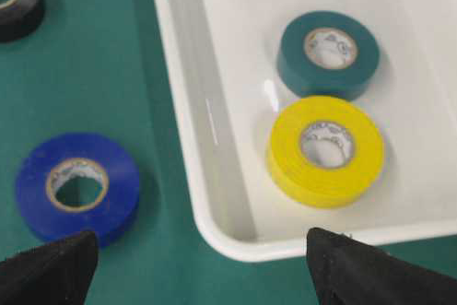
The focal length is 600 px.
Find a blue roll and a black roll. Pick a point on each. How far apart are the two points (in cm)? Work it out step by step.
Blue roll: at (68, 156), depth: about 36.9 cm
Black roll: at (8, 20), depth: about 41.2 cm
Gap in the image plane: about 11.1 cm
Depth gap = 41.2 - 36.9 = 4.3 cm
Straight-line distance = sqrt(gap in the image plane^2 + depth gap^2) = sqrt(11.1^2 + 4.3^2) = 11.9 cm
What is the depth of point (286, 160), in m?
0.376
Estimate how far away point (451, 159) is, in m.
0.408
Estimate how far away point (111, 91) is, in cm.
41.4
